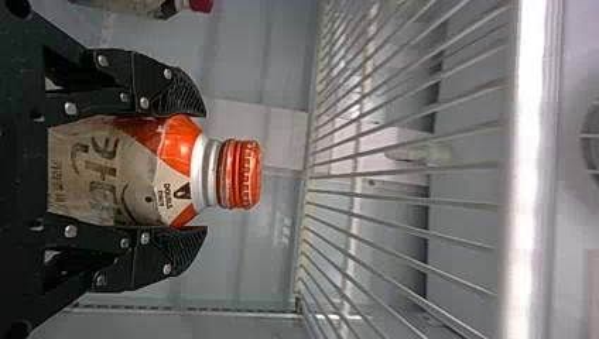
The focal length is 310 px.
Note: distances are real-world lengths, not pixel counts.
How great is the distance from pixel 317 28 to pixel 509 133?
16.43 inches

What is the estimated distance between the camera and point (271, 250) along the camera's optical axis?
0.445 metres

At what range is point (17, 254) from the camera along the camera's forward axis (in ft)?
0.254

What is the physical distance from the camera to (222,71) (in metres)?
0.437

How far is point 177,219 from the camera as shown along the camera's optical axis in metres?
0.155

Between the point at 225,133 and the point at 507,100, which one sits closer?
the point at 507,100

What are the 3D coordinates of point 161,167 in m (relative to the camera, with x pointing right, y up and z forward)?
(-0.066, 0.000, 0.142)

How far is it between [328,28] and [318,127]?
0.477 feet

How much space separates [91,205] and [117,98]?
5.8 centimetres

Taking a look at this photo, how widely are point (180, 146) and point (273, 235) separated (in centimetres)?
31.7

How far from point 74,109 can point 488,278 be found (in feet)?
1.363

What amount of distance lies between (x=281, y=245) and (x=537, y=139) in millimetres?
380

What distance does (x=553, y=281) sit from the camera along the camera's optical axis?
0.287m

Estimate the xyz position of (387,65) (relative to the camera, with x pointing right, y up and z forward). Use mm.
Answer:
(132, 162, 483)

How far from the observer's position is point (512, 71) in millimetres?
113

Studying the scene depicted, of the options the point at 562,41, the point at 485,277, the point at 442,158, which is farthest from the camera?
the point at 442,158

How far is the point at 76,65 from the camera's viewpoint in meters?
0.113

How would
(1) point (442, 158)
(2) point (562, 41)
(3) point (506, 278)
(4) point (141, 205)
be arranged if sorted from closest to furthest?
(3) point (506, 278) < (4) point (141, 205) < (2) point (562, 41) < (1) point (442, 158)

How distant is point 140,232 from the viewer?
0.405 feet

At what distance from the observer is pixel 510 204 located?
107mm

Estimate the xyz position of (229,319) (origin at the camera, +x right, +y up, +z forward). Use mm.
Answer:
(-89, -182, 365)

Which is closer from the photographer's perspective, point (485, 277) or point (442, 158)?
point (485, 277)
